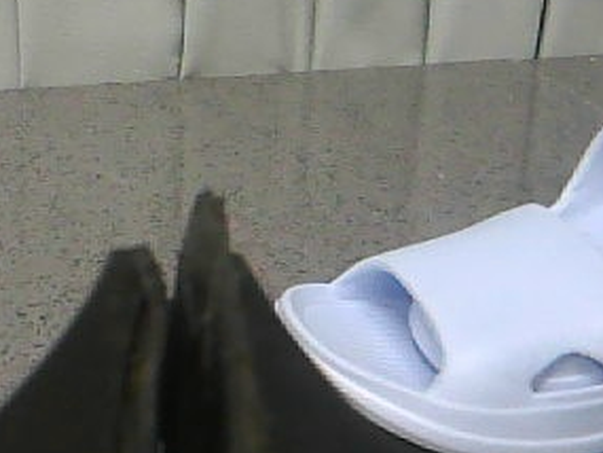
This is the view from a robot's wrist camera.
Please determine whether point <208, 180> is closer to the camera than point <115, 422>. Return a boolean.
False

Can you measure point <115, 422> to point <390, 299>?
Around 36.3 centimeters, point to point.

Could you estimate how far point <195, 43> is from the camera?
Around 74.1 centimeters.

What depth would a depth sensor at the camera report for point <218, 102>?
Roughly 71.6 centimeters from the viewpoint.

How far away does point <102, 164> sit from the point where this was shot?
That's 61.3 centimeters.

